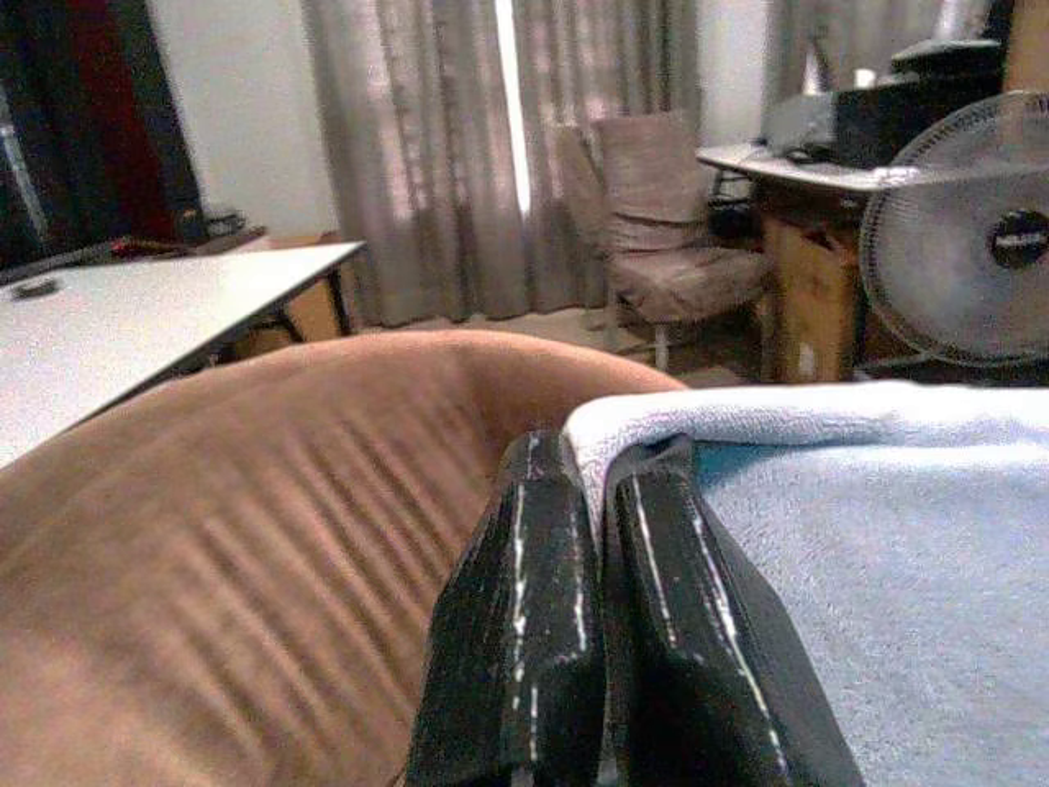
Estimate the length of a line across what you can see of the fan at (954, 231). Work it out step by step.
Actual size ≈ 42.4 cm
Opposite edges: (954, 113), (954, 363)
Size in pixels = 363 − 113 = 250 px
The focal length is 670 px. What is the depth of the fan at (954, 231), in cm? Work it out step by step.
Distance from the camera = focal length × actual size / size in pixels = 670 × 42.4 / 250 = 113.6 cm
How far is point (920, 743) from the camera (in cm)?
8.3
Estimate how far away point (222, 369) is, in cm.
65.2
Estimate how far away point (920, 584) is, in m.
0.095
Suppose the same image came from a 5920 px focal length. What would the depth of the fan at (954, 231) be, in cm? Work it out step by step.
Distance from the camera = focal length × actual size / size in pixels = 5920 × 42.4 / 250 = 1004.0 cm
